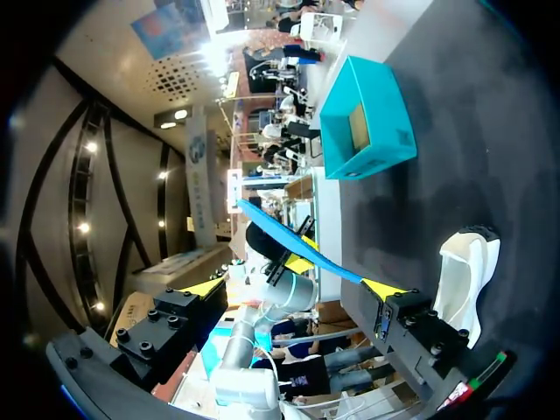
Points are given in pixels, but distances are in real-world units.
The vector from the point at (169, 262) to the point at (164, 199) has a length of 220 cm.
In the real scene, the point at (398, 95) and the point at (324, 94) are separated by 343 cm, point to point.
The z-distance from the camera to the point at (176, 80) is 382 cm.
Weighing the point at (169, 262) against the point at (398, 95) for camera distance, the nearer is the point at (398, 95).
From the lens, the point at (164, 199) is about 540 cm away.
The distance between the lens and the point at (353, 153) is 71 cm.
Relative to the point at (324, 94), the point at (269, 116) is further back by 267 cm.
